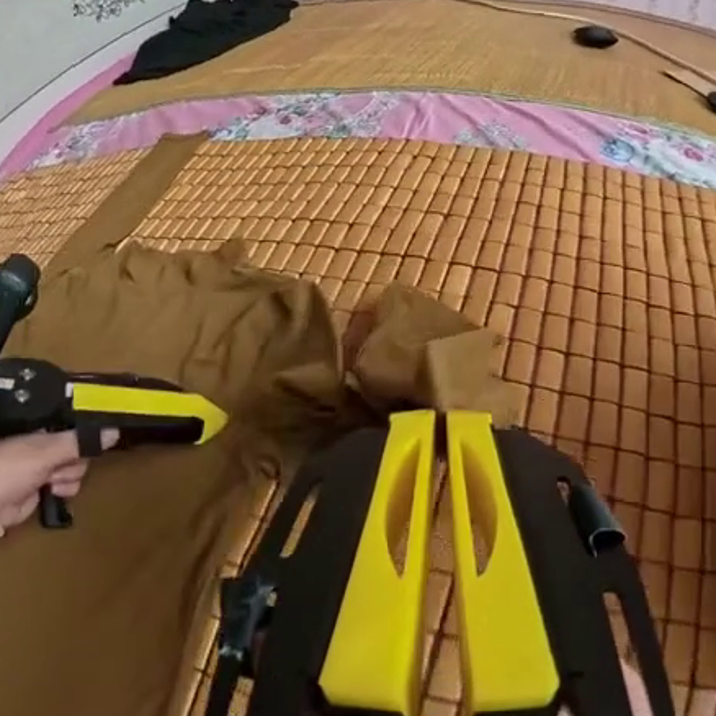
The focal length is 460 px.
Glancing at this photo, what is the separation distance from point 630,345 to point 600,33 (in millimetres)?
920

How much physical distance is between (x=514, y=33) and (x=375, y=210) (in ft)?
2.612

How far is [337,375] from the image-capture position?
1.284 ft

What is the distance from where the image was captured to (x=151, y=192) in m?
0.684

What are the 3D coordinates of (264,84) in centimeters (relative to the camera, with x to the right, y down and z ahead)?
(-22.1, -59.1, 91.1)

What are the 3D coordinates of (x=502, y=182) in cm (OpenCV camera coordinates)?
(17.4, -22.5, 53.7)

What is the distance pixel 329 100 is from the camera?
78.0 centimetres

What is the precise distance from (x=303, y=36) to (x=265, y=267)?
1009 millimetres

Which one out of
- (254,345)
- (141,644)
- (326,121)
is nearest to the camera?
(141,644)

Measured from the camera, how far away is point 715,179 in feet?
1.606

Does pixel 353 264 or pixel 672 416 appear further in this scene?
pixel 353 264

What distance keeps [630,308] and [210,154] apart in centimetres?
67.9

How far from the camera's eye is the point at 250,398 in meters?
0.407

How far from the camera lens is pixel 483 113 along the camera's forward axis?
65.7cm

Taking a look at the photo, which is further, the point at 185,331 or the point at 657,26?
the point at 657,26

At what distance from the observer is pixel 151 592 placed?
1.045 ft

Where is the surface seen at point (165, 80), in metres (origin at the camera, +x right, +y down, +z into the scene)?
(-0.559, -0.772, 1.128)

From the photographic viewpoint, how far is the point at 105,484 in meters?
0.379

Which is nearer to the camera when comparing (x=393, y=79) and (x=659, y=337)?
(x=659, y=337)

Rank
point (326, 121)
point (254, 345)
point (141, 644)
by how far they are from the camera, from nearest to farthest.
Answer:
1. point (141, 644)
2. point (254, 345)
3. point (326, 121)

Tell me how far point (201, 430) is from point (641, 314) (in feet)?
1.345

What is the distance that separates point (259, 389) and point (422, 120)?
51.0cm

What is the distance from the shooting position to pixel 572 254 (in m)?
0.438
